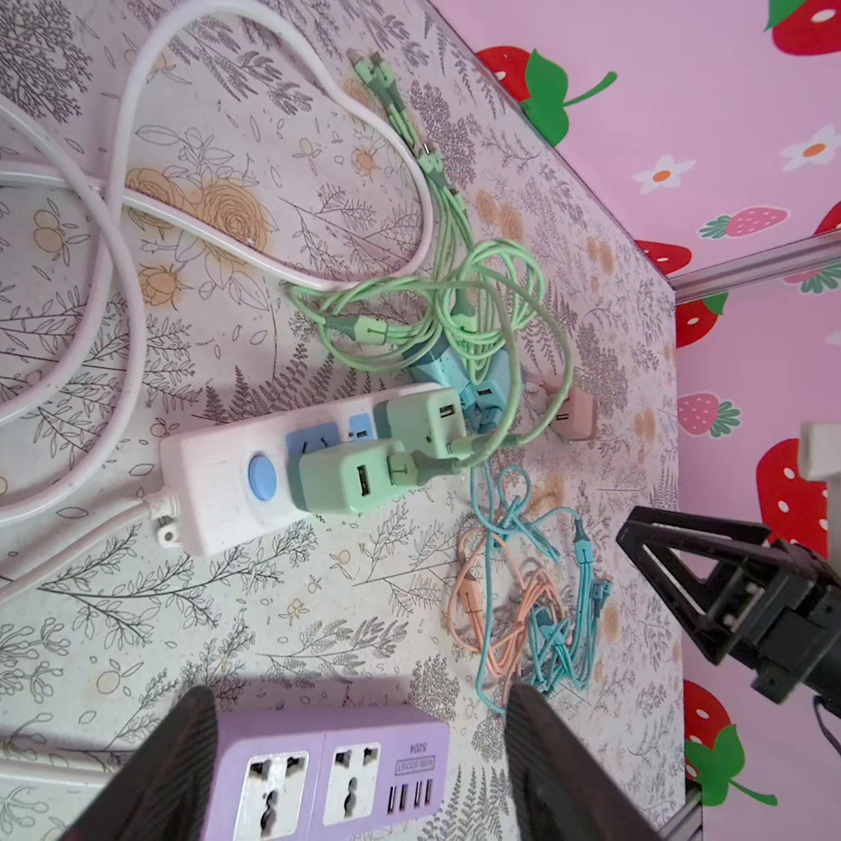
Operator: Can you confirm the peach-pink plug at <574, 415> lies to the right of the end effector? Answer yes or no.
Robot: Yes
Operator: Guess how far the peach-pink plug at <574, 415> is from the lens. [centimetres] Roughly is fine. Don't use digits.
Robot: Forty-four centimetres
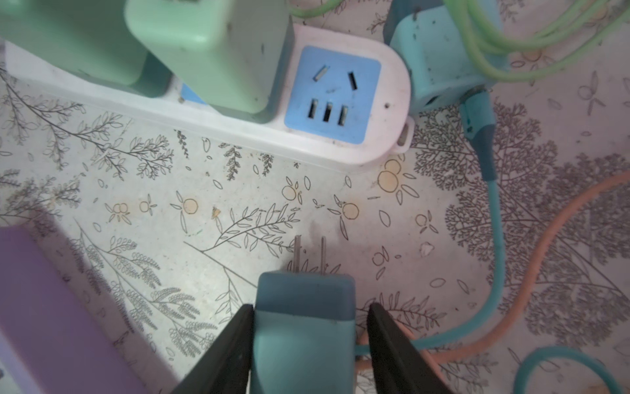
Operator: Can you confirm the white power strip at <238, 126> lies to the right of the end effector? Answer yes or no.
Robot: No
Operator: Guess how far the white power strip at <238, 126> is from the lens. [centimetres] Roughly is fine. Don't use digits.
Robot: Ten centimetres
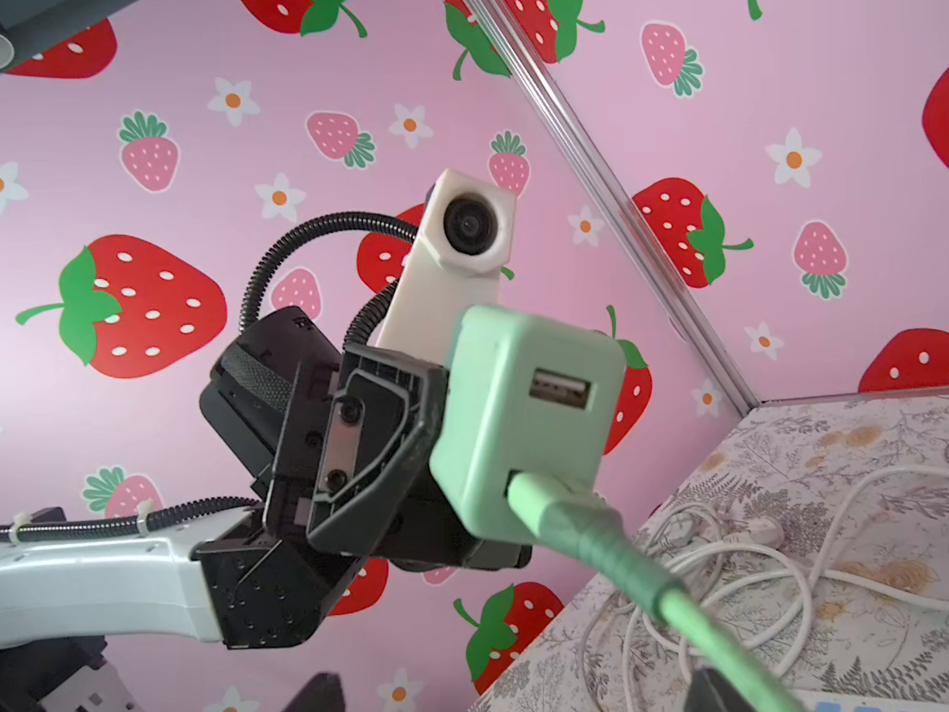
Operator: Guess how far the mint green plug at <523, 410> is from the lens. [centimetres] Roughly is fine. Don't use digits.
Robot: Eleven centimetres
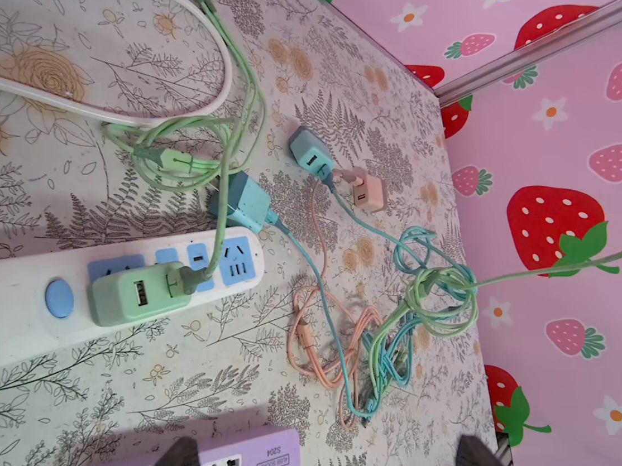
Operator: Guess how far the white power strip at <12, 297> is from the lens. [centimetres] Roughly is fine. Don't use digits.
Robot: Nineteen centimetres
